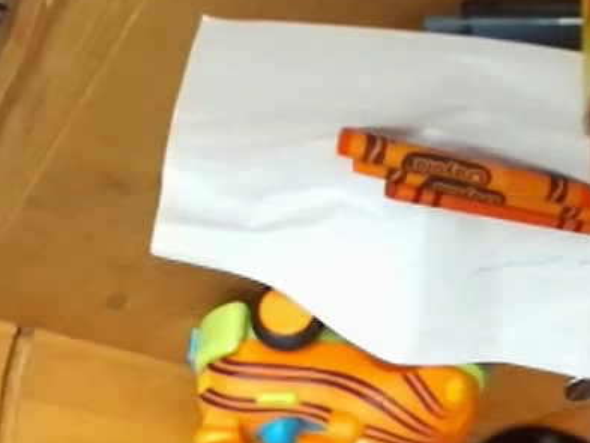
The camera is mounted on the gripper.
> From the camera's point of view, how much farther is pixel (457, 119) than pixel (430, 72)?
Approx. 42 mm.
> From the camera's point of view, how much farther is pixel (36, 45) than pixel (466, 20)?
Approx. 85 mm.
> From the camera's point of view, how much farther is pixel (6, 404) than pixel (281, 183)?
Approx. 149 mm.
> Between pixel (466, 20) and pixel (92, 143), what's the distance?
Approx. 149 mm.
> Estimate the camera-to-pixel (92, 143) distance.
Approx. 381 mm.
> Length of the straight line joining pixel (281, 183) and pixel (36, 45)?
Approx. 85 mm.
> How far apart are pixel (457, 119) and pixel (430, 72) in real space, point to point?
Approx. 45 mm.
